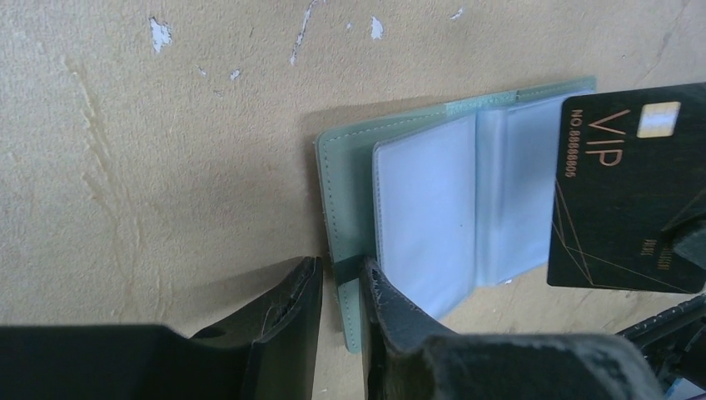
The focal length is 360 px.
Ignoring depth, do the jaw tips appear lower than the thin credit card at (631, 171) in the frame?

Yes.

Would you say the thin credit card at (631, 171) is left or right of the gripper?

Right.

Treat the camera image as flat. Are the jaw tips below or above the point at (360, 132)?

Below.

